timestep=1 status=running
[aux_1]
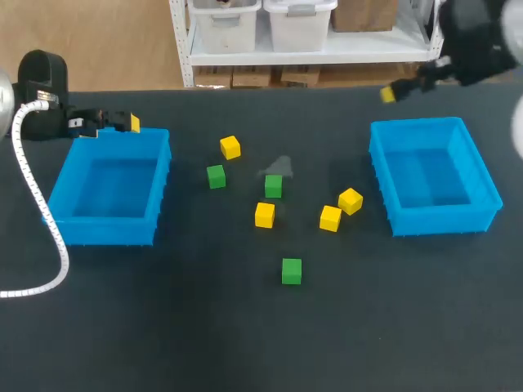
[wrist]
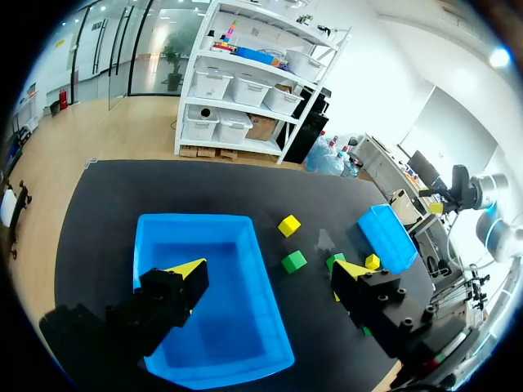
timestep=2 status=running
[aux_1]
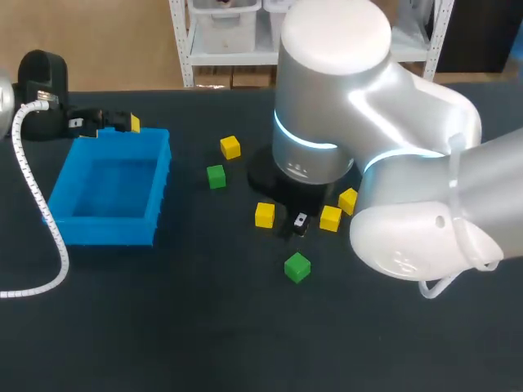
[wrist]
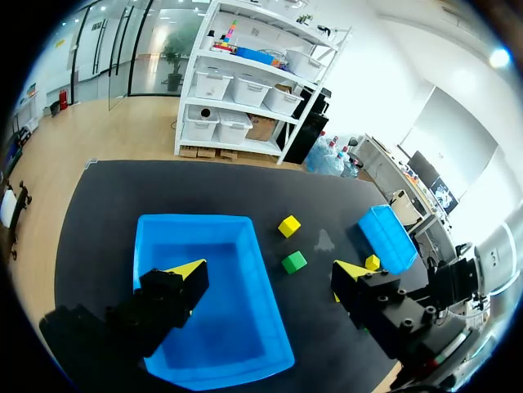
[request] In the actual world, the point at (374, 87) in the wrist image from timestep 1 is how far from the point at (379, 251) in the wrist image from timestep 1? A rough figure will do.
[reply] 2.8 metres
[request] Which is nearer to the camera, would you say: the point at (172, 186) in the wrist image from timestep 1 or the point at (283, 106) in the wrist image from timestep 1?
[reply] The point at (172, 186) in the wrist image from timestep 1
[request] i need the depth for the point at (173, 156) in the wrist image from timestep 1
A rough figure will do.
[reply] 1.4 metres
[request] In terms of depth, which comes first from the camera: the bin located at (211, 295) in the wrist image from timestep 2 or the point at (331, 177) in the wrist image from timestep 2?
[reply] The bin located at (211, 295) in the wrist image from timestep 2
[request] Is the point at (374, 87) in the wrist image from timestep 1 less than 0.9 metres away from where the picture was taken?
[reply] No
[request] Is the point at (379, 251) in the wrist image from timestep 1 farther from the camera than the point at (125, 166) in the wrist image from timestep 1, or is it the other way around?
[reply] The point at (379, 251) in the wrist image from timestep 1
